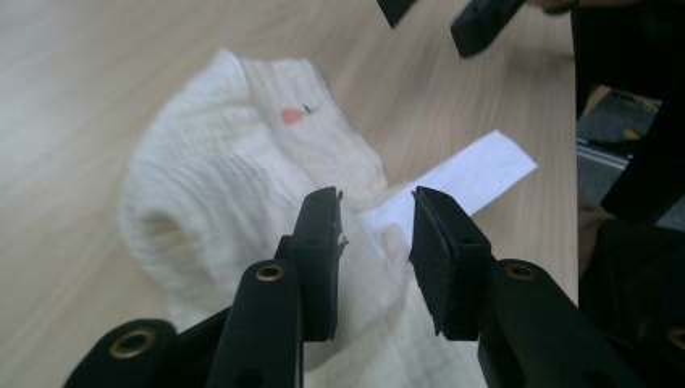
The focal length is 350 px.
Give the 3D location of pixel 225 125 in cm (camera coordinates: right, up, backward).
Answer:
(-6.1, 3.6, -18.3)

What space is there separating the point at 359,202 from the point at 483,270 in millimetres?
128

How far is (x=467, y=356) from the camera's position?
0.516 feet

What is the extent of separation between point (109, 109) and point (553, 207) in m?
0.283

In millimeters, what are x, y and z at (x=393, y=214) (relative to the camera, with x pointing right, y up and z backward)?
(27, -11, -190)

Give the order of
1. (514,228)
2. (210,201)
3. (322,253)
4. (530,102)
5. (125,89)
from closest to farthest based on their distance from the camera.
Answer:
(322,253)
(210,201)
(514,228)
(125,89)
(530,102)

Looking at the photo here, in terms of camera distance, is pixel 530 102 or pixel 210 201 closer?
pixel 210 201

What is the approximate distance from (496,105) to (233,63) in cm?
19.0

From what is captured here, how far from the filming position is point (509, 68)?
0.294 meters

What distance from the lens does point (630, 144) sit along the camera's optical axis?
130.0cm

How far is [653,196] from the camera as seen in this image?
0.391m

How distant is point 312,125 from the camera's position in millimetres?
229

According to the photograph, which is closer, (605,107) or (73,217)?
(73,217)

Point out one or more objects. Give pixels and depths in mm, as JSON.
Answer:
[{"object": "cloth", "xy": [218, 177], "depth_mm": 158}]

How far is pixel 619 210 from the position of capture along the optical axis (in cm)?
42.1

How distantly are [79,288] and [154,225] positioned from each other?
0.051 metres

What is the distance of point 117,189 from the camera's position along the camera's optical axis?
0.187 metres

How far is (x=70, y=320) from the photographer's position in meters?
0.148
